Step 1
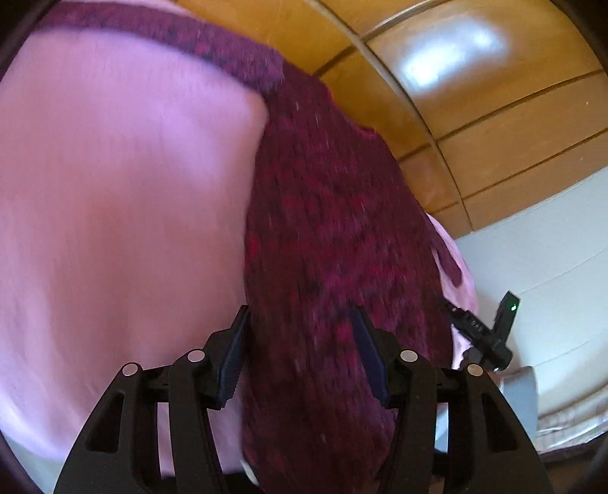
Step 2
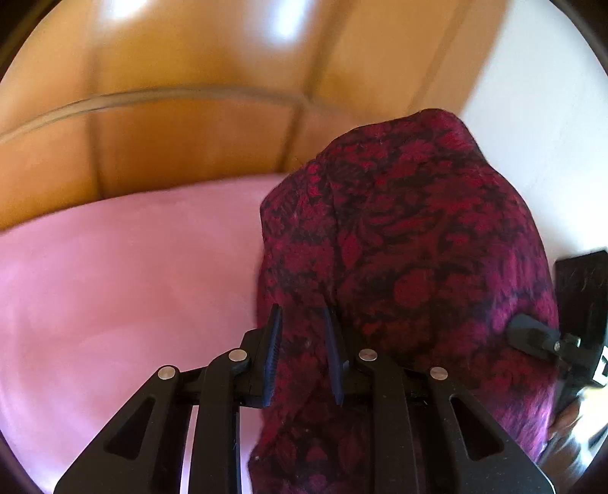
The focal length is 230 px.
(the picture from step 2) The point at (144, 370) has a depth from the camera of 13.0 cm.
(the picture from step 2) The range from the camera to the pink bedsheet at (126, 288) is 16.9 cm.
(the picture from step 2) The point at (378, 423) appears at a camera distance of 4.8 cm.
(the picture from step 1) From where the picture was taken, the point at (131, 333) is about 7.5 cm away.
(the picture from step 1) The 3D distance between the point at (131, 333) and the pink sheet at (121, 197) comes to 6.5 cm.
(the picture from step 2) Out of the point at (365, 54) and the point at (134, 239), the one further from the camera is the point at (365, 54).
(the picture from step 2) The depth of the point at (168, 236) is 23.3 cm.
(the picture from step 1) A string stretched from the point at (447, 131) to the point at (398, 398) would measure 72.1 cm.
